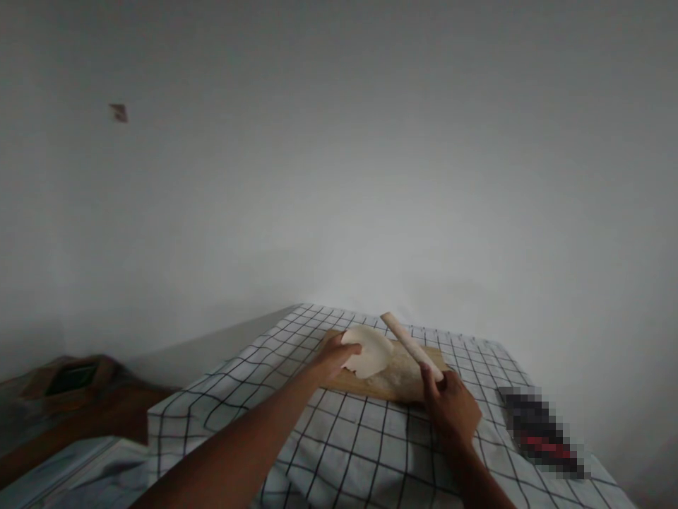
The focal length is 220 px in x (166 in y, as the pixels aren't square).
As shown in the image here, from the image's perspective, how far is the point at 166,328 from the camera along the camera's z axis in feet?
3.259

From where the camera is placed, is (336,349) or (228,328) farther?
(228,328)

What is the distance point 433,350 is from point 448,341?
100 millimetres

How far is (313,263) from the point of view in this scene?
747 mm

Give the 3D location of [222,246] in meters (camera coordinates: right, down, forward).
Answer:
(-0.408, -0.039, 0.827)

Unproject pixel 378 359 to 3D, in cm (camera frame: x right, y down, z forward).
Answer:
(8.6, 29.6, 46.6)

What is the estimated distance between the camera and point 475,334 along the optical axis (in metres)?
0.670

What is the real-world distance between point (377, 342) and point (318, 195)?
55.8 cm

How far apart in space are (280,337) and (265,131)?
2.511 feet

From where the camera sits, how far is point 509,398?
1.320 ft

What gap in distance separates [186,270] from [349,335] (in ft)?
2.466

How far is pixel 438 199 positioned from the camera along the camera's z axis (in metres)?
0.628

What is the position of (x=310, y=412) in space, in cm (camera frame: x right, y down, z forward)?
(-4.6, 34.3, 36.7)

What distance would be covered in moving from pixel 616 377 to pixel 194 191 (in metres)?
1.373

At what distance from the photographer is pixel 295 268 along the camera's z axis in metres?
0.764

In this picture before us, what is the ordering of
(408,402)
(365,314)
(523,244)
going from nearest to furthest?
1. (408,402)
2. (523,244)
3. (365,314)

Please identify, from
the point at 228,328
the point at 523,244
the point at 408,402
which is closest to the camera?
the point at 408,402

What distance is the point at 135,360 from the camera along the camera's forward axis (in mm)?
1114

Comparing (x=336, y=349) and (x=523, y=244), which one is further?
(x=523, y=244)

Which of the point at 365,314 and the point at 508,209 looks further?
the point at 365,314

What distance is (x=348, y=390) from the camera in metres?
0.412

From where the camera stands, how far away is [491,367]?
533 mm

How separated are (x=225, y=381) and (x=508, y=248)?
0.788 metres
